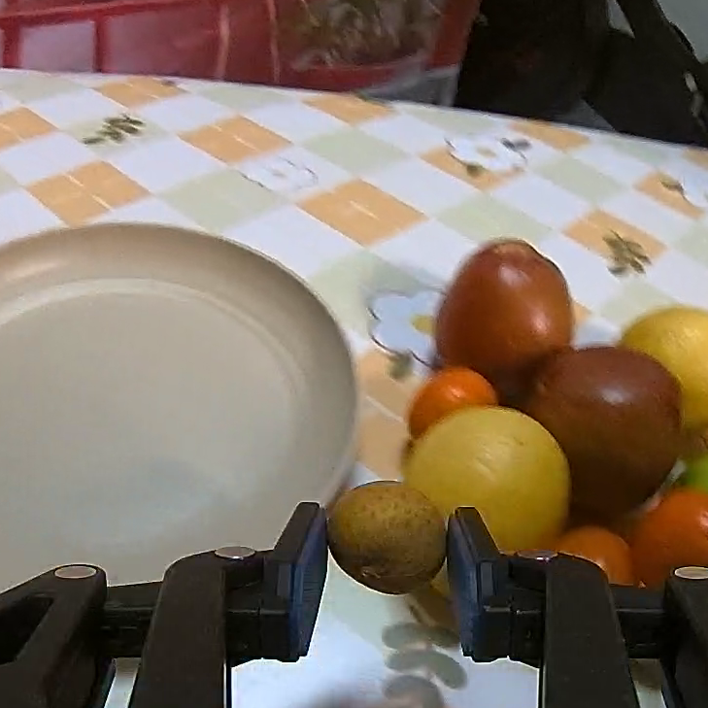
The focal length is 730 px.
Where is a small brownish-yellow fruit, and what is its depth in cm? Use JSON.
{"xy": [384, 528], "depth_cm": 14.4}
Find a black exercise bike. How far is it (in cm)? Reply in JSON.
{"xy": [545, 50], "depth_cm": 136.5}
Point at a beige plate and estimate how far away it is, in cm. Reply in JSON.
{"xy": [118, 397], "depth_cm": 27.3}
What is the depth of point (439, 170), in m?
0.463
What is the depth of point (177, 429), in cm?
26.8
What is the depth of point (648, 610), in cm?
9.4
